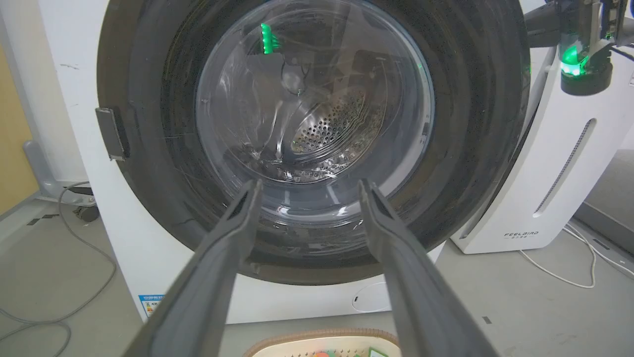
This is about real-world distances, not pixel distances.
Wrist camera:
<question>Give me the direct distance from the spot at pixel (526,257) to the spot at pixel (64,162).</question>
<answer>About 1.690 metres apart.</answer>
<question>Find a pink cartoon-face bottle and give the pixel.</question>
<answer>This photo doesn't show any pink cartoon-face bottle.</answer>
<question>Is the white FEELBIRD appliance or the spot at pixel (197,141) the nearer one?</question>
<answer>It's the spot at pixel (197,141).</answer>
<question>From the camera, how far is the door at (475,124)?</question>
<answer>Approximately 0.313 metres.</answer>
